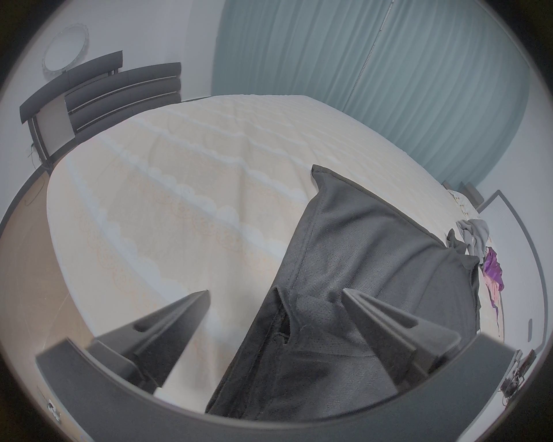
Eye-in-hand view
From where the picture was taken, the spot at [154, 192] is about 12.6 centimeters away.
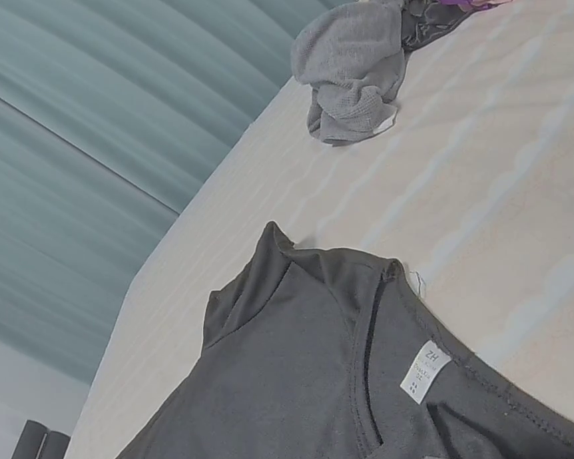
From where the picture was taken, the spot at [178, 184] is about 165.5 centimeters away.
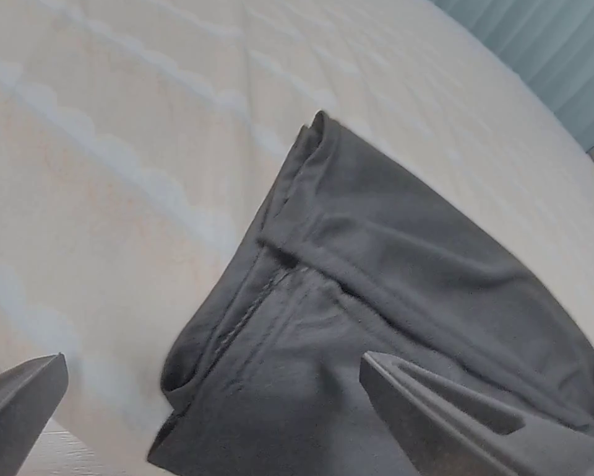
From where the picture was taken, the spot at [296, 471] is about 11.1 centimeters away.
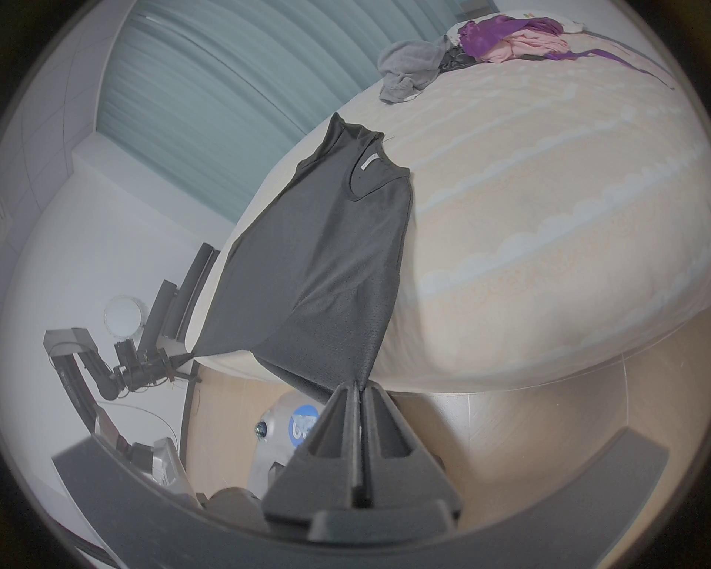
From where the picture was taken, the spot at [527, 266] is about 8.5 centimeters away.
